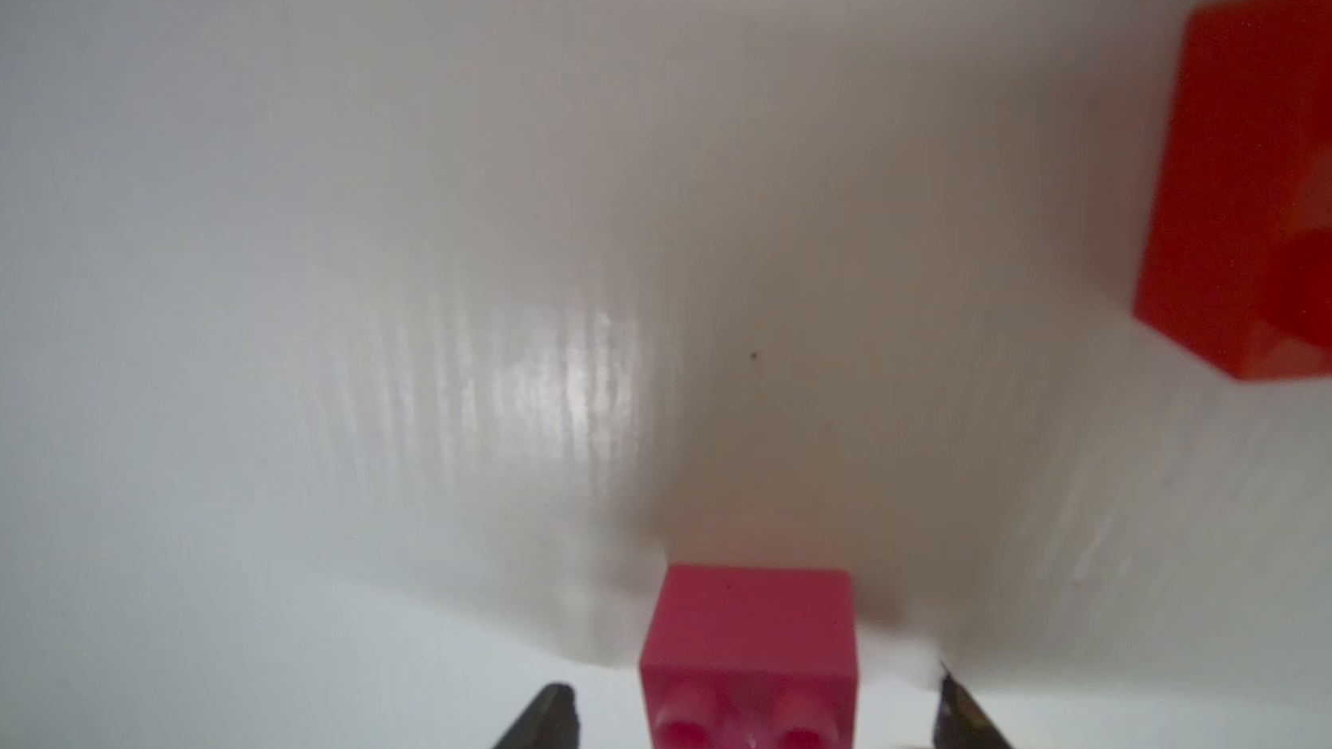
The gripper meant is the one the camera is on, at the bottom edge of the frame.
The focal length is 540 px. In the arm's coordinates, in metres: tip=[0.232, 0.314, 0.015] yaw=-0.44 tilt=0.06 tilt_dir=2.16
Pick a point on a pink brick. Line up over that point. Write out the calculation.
Pink brick: at (752, 636)
Going straight down, the gripper lands at: (750, 727)
Offset right in the picture ≈ 0.001 m
Offset up in the picture ≈ 0.022 m
Picture right, in the arm's axes = (cos(yaw), sin(yaw)) = (cos(-0.44), sin(-0.44)) = (0.905, -0.426)
Picture up, in the arm's axes = (-sin(yaw), cos(yaw)) = (0.426, 0.905)
Move = offset right × picture right + offset up × picture up = 0.001 × (0.905, -0.426) + 0.022 × (0.426, 0.905) = (0.010, 0.019) m
New position = tip + move = (0.232, 0.314) + (0.010, 0.019) = (0.242, 0.333) m
Length of the move = √(0.010² + 0.019²) = 0.021 m
Lined up before moving (within 0.02 m)? 0.021 ≥ 0.02, so no
